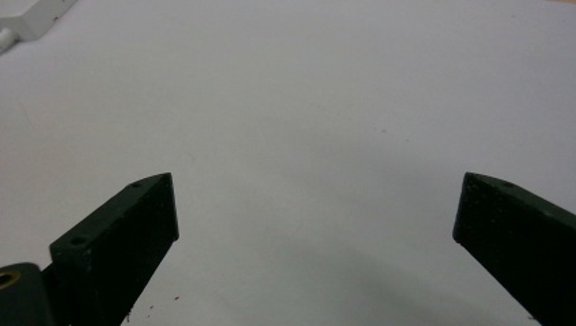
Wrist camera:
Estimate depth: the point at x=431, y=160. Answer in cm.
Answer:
around 16.4 cm
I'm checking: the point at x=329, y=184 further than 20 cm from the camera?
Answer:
no
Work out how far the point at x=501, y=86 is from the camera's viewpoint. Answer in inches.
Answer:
around 7.9 in
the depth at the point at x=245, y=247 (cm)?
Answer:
around 14.0 cm
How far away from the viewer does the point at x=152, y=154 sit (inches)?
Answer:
around 7.2 in
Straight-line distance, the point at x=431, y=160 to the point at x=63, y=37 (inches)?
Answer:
around 13.9 in
